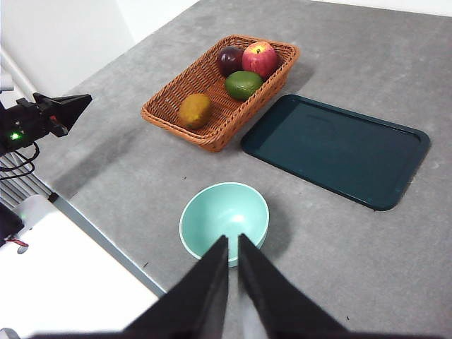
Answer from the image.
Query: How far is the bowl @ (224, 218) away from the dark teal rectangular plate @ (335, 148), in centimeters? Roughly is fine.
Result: About 21 cm apart.
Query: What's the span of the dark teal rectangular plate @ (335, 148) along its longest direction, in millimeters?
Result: 269 mm, roughly.
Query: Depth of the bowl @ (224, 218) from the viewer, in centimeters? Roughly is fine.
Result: I'd say 47 cm.
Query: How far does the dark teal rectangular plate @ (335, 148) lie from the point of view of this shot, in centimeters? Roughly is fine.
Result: 51 cm from the camera.
